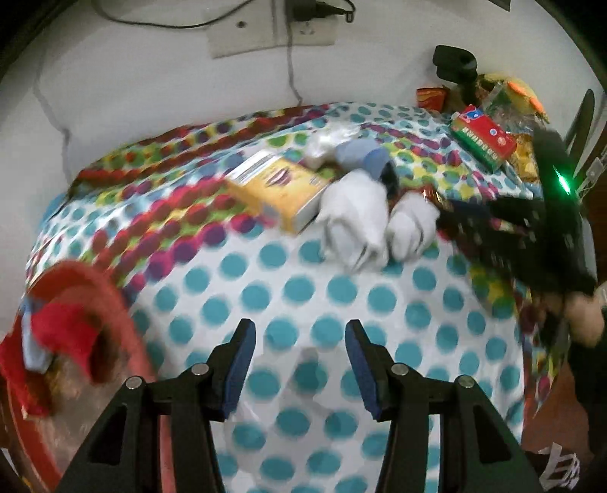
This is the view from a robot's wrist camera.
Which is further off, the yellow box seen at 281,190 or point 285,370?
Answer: yellow box seen at 281,190
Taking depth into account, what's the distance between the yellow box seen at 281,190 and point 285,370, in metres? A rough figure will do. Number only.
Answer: 0.14
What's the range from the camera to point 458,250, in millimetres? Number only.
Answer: 193
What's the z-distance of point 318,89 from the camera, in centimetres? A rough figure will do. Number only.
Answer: 29
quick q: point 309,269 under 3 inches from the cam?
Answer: no
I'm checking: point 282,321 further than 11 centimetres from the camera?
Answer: yes
